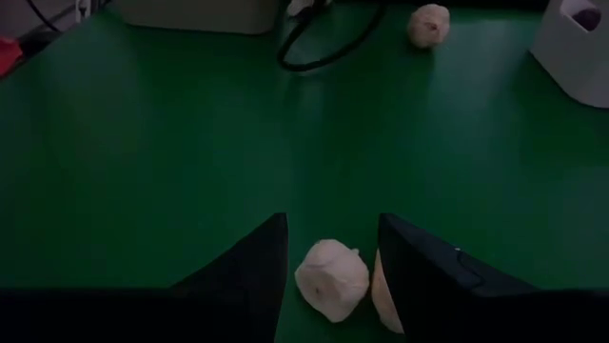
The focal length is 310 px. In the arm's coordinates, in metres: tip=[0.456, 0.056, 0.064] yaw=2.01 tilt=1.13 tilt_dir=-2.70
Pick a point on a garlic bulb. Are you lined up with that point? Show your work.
Garlic bulb: pixel (331, 279)
Spot straight below the gripper: (331, 279)
Error right in the image: about 0.000 m
Error up in the image: about 0.000 m
Image right, in the arm's axes = (cos(yaw), sin(yaw)) = (cos(2.01), sin(2.01)) = (-0.425, 0.905)
Image up, in the arm's axes = (-sin(yaw), cos(yaw)) = (-0.905, -0.425)
Move = error right * image right + error up * image up = 0.000 * (-0.425, 0.905) + 0.000 * (-0.905, -0.425) = (0.000, 0.000) m
Goal = tip + move = (0.456, 0.056) + (0.000, 0.000) = (0.456, 0.056) m
Length of the move = sqrt(0.000^2 + 0.000^2) = 0.000 m
Lined up (within 0.02 m)? 0.000 < 0.02, so yes
